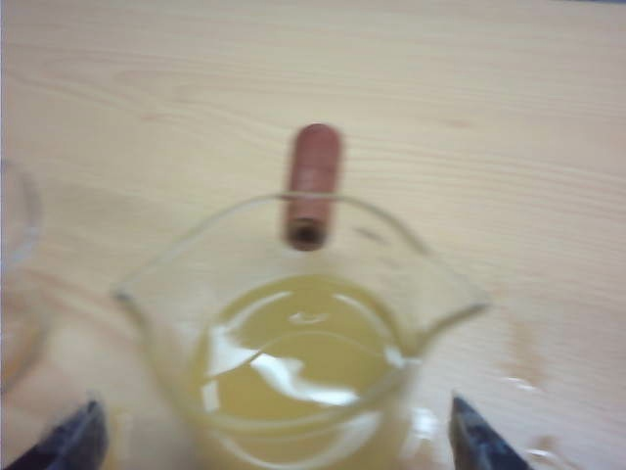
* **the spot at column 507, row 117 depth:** 230 mm
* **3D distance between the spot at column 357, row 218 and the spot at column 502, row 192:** 63 mm
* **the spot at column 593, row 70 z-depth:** 259 mm
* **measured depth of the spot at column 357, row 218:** 183 mm
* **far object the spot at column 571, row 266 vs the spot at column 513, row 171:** the spot at column 513, row 171
